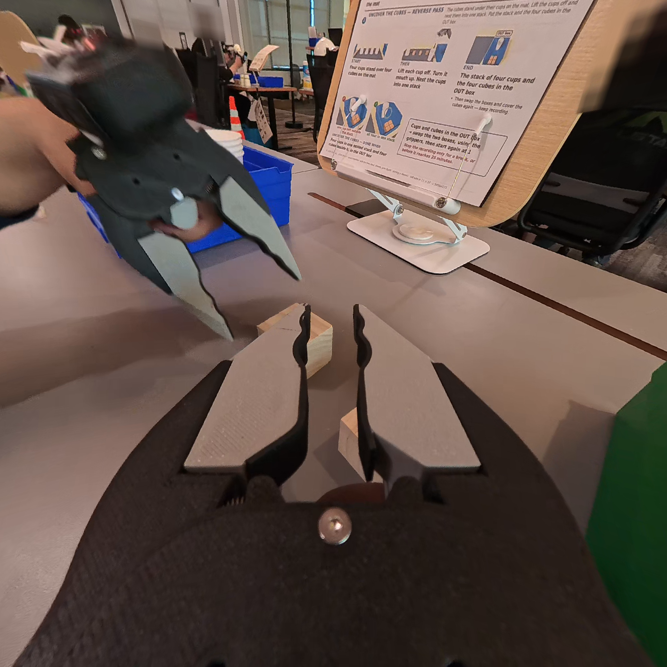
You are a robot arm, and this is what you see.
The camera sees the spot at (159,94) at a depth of 11 cm.
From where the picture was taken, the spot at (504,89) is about 29 cm away.
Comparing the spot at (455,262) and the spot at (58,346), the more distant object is the spot at (455,262).
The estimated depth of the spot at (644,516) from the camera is 14 cm.
